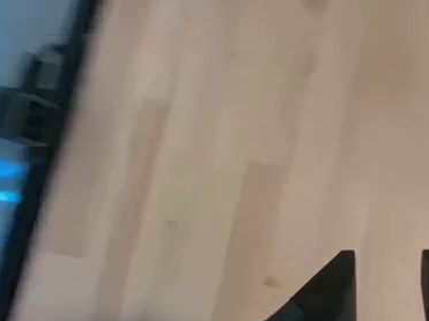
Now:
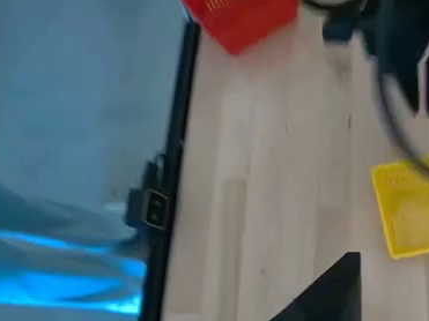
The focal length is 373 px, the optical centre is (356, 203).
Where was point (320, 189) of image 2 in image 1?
[258, 139]
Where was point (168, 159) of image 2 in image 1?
[68, 57]
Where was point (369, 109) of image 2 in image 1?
[338, 53]
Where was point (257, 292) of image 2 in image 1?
[158, 246]
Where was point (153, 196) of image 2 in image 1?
[33, 105]
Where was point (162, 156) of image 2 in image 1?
[58, 50]
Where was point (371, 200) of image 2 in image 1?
[315, 165]
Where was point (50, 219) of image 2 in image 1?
out of view
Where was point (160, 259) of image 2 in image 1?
[38, 183]
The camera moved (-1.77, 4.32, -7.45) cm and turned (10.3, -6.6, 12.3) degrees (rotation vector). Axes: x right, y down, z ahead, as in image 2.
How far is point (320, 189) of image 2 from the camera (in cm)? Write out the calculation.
Match in image 1: (258, 139)
Lens distortion: small
Without the rotation = (258, 139) rotated by (-10.3, 6.6, -12.3) degrees = (299, 224)
Shift in y = 224 - 189 = 35 px
Pixels from centre = 224 - 203 = 21 px
Depth = (focal length * move down - pixels from centre * move ahead) / shift = (373 * 4.32 - 21 * (-7.45)) / 35 = (1611.36 - (-156.45)) / 35 = 1767.81 / 35 = 50.5 cm
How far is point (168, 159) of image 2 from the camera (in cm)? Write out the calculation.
Match in image 1: (68, 57)
Lens distortion: too large to triangulate
Depth by eye: about 51.3 cm
